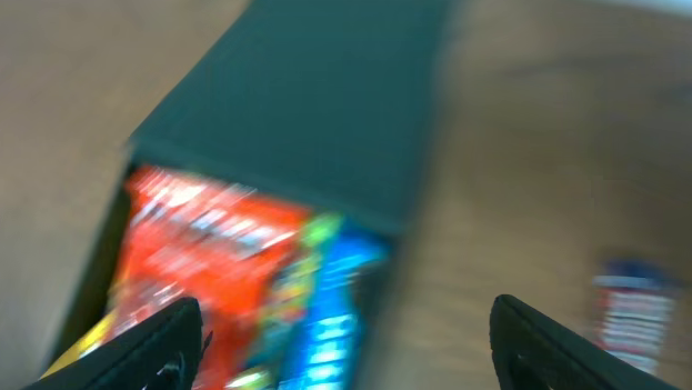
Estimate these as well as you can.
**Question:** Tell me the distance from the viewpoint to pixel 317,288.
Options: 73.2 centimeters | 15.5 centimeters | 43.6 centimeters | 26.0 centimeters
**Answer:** 26.0 centimeters

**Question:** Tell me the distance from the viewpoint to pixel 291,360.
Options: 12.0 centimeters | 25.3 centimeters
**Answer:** 25.3 centimeters

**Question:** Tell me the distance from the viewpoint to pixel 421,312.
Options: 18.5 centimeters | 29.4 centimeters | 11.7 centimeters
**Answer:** 29.4 centimeters

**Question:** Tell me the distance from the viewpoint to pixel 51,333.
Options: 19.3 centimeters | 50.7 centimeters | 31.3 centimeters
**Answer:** 31.3 centimeters

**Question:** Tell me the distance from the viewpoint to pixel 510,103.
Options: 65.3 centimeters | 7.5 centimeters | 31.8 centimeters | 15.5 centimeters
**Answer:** 31.8 centimeters

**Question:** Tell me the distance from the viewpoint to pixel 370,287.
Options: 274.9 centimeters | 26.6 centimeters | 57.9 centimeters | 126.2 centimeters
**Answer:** 26.6 centimeters

